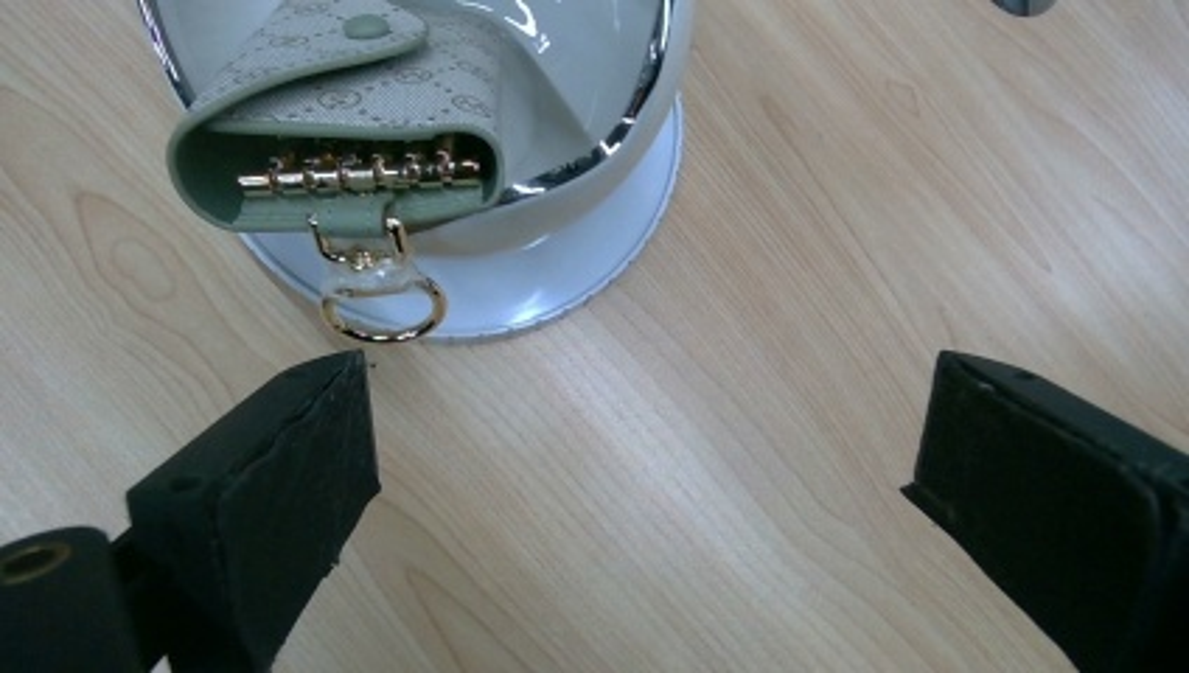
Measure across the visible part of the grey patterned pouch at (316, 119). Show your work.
True size ≈ 5.8 cm
Edges: (183, 119), (497, 119)
Size in the image = 497 − 183 = 314 px
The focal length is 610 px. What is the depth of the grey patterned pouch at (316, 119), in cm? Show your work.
Depth = focal length × true size ÷ size in the image = 610 × 5.8 ÷ 314 = 11.3 cm
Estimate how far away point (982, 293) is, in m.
0.263
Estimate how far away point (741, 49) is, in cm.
25.7
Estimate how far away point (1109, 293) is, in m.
0.277
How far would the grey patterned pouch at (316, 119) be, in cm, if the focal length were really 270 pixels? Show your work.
Depth = focal length × true size ÷ size in the image = 270 × 5.8 ÷ 314 = 5.0 cm
